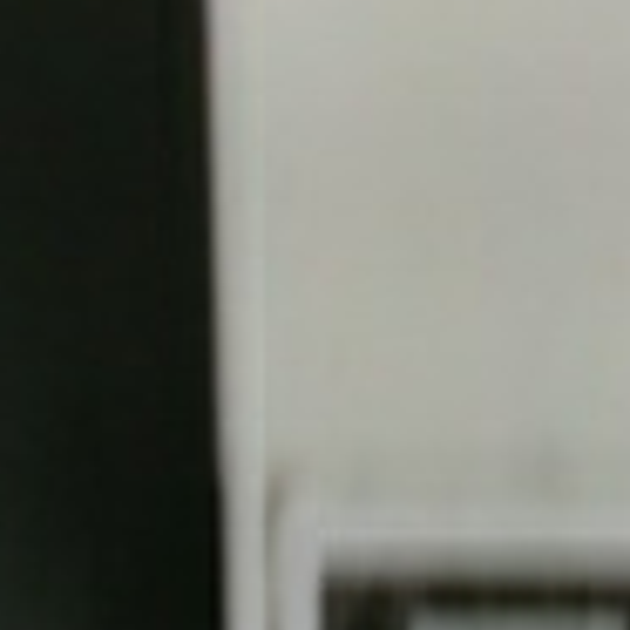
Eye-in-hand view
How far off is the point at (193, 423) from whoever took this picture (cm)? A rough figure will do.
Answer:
Close to 9 centimetres.
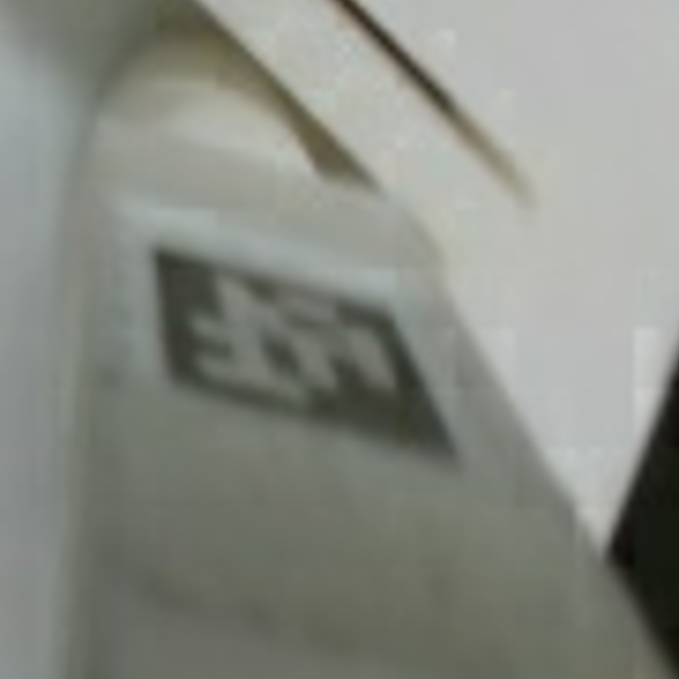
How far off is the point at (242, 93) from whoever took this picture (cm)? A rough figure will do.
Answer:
Close to 13 centimetres.
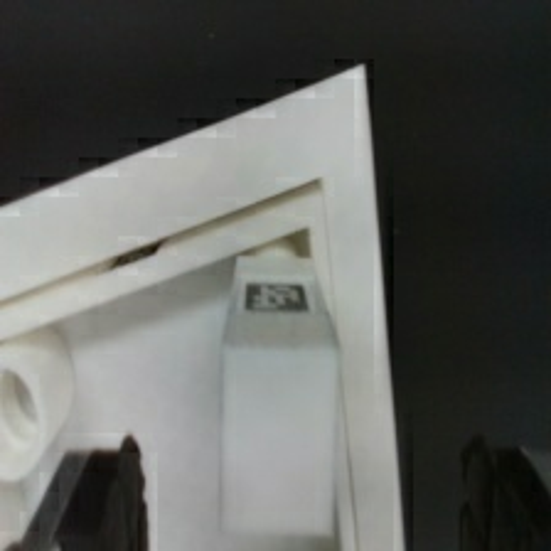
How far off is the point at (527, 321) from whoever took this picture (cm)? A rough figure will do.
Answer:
Close to 20 centimetres.
